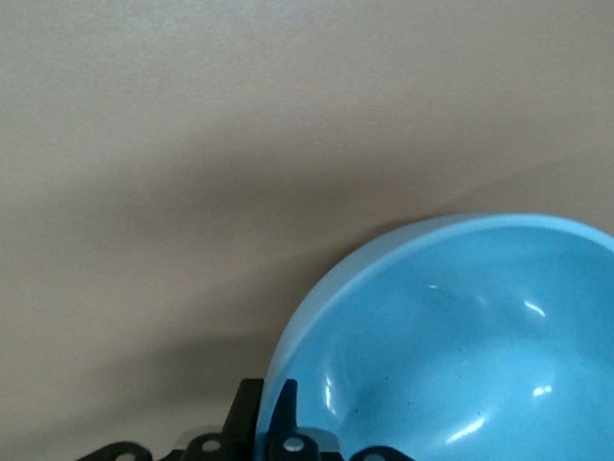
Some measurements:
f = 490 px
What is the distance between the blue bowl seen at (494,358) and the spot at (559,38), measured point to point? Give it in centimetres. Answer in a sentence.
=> distance from the blue bowl seen at (494,358) to the spot at (559,38) is roughly 11.1 cm
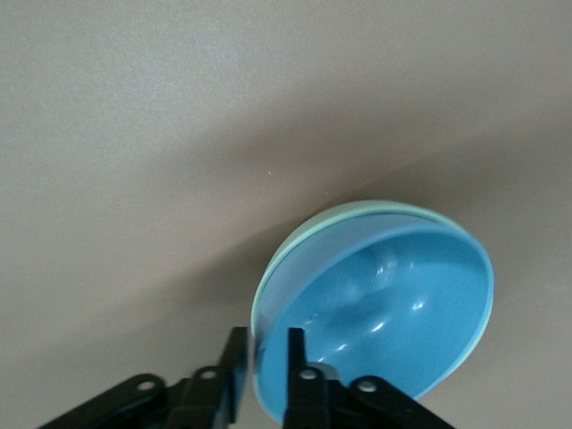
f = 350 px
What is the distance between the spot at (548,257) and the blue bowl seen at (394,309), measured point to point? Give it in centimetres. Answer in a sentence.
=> distance from the spot at (548,257) to the blue bowl seen at (394,309) is roughly 12.8 cm
